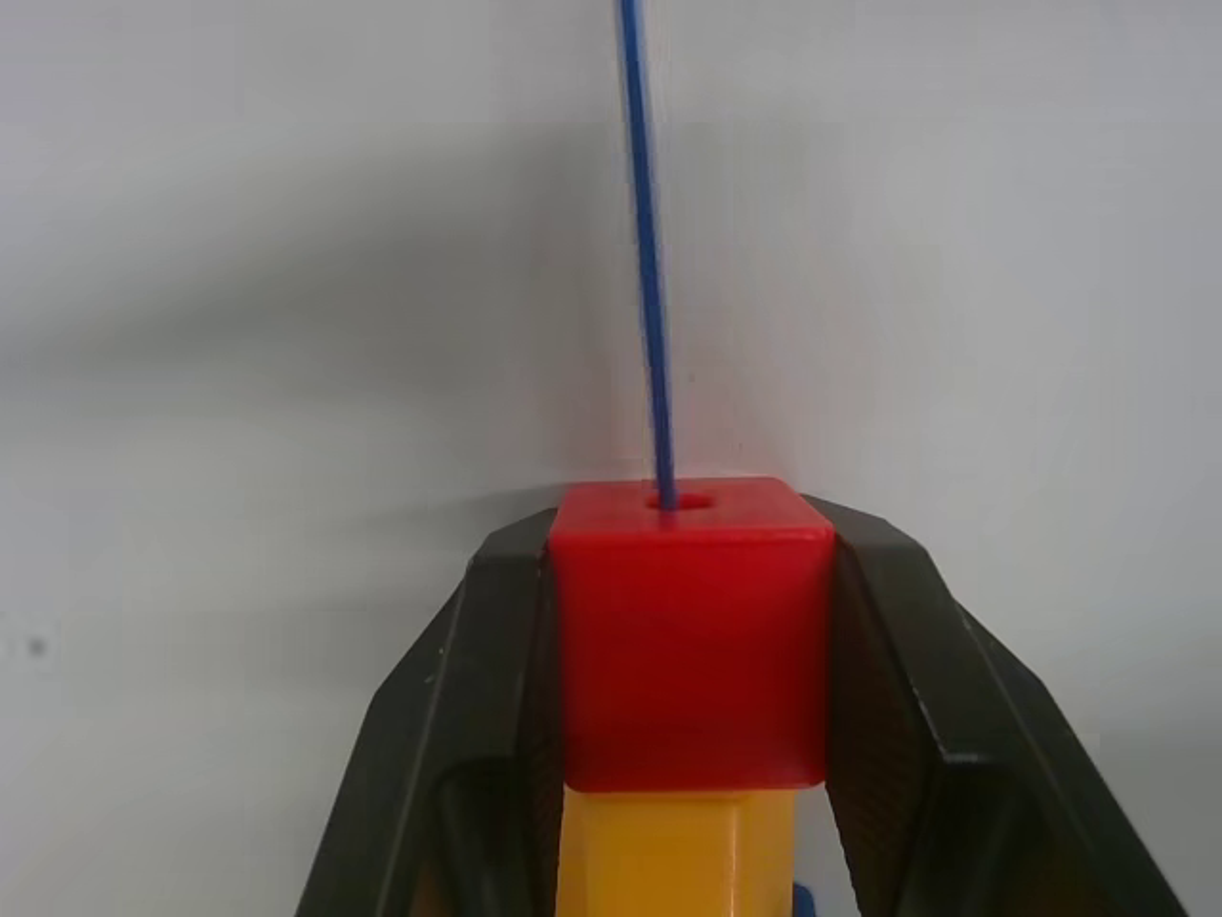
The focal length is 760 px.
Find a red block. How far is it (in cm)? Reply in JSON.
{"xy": [694, 610], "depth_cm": 7.5}
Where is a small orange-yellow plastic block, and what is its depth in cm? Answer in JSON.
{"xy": [652, 854], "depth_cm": 8.6}
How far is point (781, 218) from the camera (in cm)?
9.1
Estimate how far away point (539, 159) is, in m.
0.091
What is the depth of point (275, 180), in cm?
9.5
